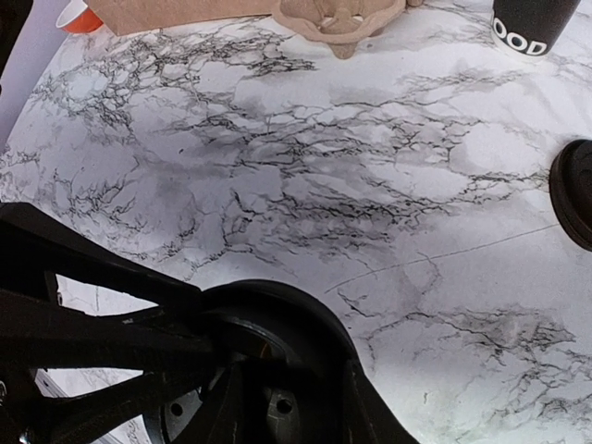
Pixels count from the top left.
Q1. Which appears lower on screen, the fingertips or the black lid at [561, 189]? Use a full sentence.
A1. In the image, the fingertips appear lower than the black lid at [561, 189].

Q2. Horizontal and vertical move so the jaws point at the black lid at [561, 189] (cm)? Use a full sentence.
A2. The horizontal and vertical correction to target the black lid at [561, 189] is 19.5 centimetres right and 3.3 centimetres up.

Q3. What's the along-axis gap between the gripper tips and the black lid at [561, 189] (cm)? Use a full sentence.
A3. The forward offset of the black lid at [561, 189] from the gripper's fingertips along the gripper's axis is 9.9 centimetres.

